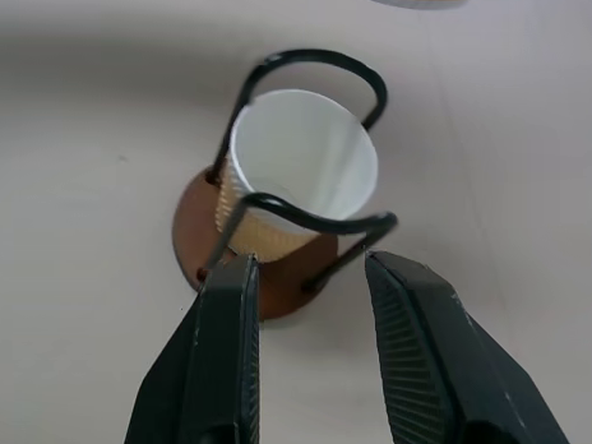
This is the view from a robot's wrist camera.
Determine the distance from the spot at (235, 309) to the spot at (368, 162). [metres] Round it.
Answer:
0.18 metres
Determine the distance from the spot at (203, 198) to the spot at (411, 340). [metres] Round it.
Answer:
0.24 metres
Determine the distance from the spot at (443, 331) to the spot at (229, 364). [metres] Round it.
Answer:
0.03 metres
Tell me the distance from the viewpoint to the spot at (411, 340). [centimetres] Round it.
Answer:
8 centimetres
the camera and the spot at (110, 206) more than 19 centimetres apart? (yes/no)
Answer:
yes
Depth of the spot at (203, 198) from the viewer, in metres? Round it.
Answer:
0.30 metres
